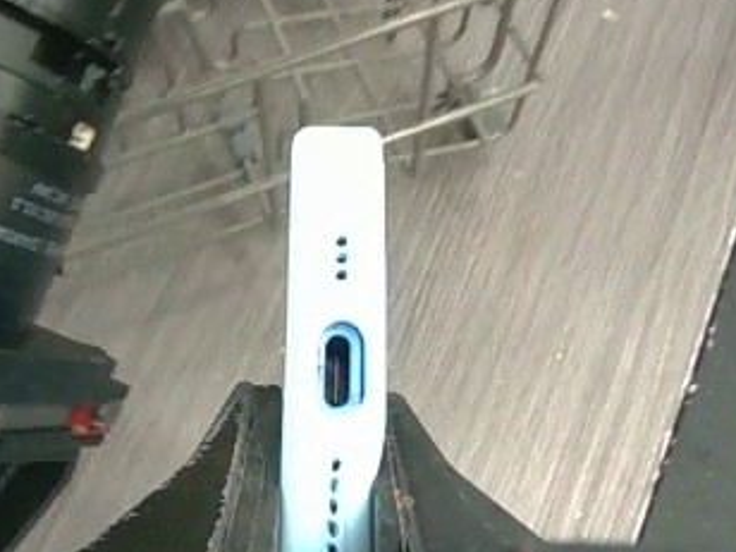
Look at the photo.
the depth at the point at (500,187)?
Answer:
around 459 mm
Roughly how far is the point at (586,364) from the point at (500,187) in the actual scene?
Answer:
around 95 mm
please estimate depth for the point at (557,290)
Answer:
around 441 mm
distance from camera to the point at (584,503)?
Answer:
around 403 mm
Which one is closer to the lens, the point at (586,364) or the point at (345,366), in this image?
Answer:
the point at (345,366)
